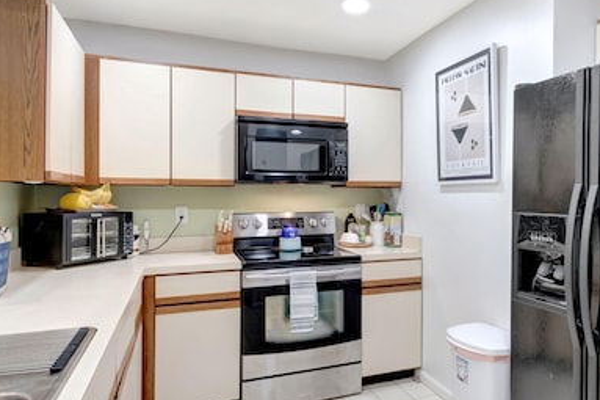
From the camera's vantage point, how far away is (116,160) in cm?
283

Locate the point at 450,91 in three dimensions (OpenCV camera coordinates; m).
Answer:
(0.92, -0.66, 2.53)

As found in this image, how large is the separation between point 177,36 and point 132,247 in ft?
4.74

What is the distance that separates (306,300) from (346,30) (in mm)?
1787

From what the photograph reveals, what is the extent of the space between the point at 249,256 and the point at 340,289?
24.5 inches

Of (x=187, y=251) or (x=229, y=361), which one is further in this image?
(x=187, y=251)

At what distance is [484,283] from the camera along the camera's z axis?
7.41 ft

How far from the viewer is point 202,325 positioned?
265 centimetres

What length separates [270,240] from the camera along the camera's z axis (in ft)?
10.6

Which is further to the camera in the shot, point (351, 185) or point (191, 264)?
point (351, 185)

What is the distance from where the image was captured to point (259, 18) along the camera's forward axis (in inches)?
110

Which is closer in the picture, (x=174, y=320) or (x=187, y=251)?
(x=174, y=320)

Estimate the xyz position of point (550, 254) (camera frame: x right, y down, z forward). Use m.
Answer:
(1.01, 0.22, 1.64)

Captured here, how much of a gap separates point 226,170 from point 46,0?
133cm

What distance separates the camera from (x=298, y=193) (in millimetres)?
3394

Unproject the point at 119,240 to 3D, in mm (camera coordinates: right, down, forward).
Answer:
(-1036, 236, 2811)

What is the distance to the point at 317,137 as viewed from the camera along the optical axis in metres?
3.04

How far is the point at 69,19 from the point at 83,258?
152cm

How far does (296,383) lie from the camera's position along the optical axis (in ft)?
8.98

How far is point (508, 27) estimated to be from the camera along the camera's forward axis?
2.09 metres

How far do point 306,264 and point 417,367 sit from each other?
3.65 ft
